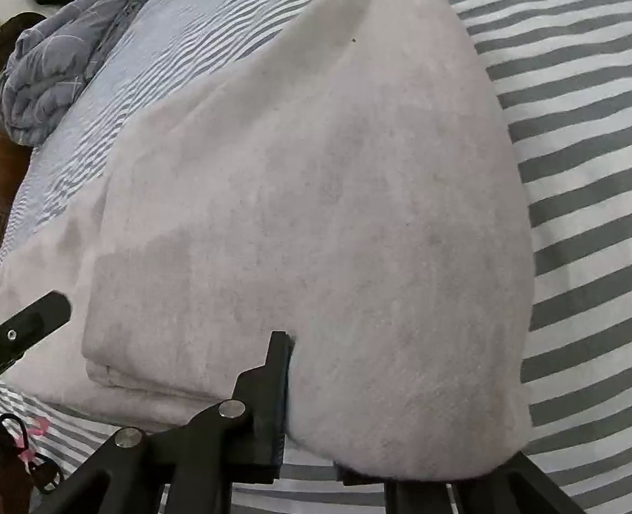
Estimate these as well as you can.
<question>Find the distance between the pants @ [309, 213] and the camera.
A: 16.3 centimeters
B: 11.0 centimeters</question>
<answer>B</answer>
<question>Depth to the point at [194, 163], please.
A: 15.7 centimeters
B: 33.1 centimeters</question>
<answer>A</answer>
<question>Who is nearer to the camera, the crumpled blue-grey checked blanket @ [56, 64] or the point at [102, 457]?
A: the crumpled blue-grey checked blanket @ [56, 64]
B: the point at [102, 457]</question>
<answer>B</answer>
<question>What's the distance from my viewpoint to the point at [274, 427]?
A: 4.4 centimeters
B: 12.3 centimeters
C: 7.3 centimeters</question>
<answer>C</answer>
<question>Give an estimate of the distance between the pants @ [309, 213] and the point at [223, 349].
A: 5.7 centimeters
B: 3.2 centimeters</question>
<answer>A</answer>
